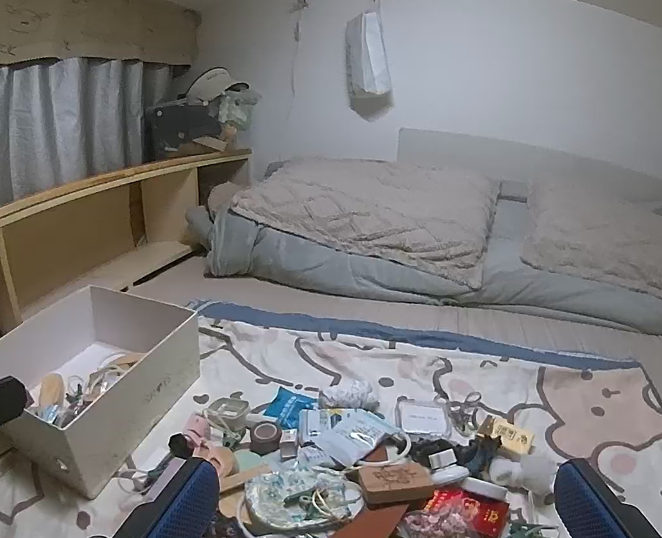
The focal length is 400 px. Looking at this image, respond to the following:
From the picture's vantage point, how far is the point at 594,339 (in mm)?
745

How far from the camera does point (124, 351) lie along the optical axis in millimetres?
664

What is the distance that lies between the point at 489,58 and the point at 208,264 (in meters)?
1.076

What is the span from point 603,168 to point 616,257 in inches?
17.60

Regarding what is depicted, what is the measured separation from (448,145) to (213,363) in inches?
39.74

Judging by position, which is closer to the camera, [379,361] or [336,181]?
[379,361]

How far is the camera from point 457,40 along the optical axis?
1131 mm

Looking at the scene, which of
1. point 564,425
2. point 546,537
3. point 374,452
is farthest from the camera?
point 564,425

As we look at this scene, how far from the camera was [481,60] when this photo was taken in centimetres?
112.9

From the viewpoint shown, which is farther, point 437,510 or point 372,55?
point 372,55

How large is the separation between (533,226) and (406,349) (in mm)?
613

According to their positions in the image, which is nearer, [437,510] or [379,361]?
[437,510]

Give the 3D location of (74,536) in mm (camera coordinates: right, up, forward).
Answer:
(-300, -266, 297)

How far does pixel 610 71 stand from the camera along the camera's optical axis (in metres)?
0.981

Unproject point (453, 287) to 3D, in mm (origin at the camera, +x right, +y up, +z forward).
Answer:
(292, -40, 919)

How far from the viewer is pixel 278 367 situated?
65.4 cm

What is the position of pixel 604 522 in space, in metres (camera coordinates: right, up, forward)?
(0.061, -0.055, 0.060)

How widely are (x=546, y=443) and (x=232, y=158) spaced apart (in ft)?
4.260

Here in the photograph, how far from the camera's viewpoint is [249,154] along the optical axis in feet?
4.839

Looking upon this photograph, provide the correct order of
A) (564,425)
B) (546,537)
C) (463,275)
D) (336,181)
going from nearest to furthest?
(546,537) < (564,425) < (463,275) < (336,181)

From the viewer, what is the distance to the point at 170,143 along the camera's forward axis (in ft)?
4.345

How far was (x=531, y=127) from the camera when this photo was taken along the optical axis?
3.756 feet

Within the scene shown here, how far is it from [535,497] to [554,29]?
4.463ft
